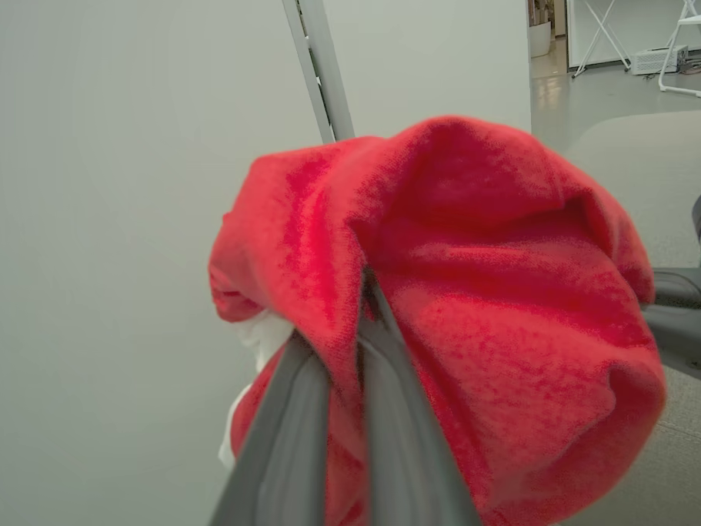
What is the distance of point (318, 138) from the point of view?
64.2cm

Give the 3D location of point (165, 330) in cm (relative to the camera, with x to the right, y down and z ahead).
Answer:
(-25.2, 9.2, 50.4)

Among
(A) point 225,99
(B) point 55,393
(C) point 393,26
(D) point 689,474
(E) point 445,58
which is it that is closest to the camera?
(D) point 689,474

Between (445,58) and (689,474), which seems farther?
(445,58)

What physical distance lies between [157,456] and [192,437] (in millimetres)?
54

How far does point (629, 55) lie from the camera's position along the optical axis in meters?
2.944

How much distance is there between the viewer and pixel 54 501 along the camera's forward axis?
0.433 metres

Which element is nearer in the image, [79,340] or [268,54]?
[79,340]

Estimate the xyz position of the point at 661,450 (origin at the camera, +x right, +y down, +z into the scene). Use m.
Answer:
(0.303, 0.182, 0.365)

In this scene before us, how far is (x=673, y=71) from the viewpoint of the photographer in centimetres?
273.5

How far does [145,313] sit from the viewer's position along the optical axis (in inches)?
18.92

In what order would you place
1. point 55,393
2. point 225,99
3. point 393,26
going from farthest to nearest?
point 393,26
point 225,99
point 55,393

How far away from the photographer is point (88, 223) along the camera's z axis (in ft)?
1.333

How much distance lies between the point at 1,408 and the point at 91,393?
3.52 inches

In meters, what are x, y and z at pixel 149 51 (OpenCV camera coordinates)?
(-0.231, -0.245, 0.411)

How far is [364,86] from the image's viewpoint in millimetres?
675

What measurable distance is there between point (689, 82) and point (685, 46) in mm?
381

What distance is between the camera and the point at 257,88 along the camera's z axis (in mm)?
528

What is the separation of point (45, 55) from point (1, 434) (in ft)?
1.329

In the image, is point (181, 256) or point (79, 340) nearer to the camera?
point (79, 340)

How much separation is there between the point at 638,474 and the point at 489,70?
942mm

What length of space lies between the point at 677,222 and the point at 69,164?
2.706 ft

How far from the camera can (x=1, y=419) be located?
381mm
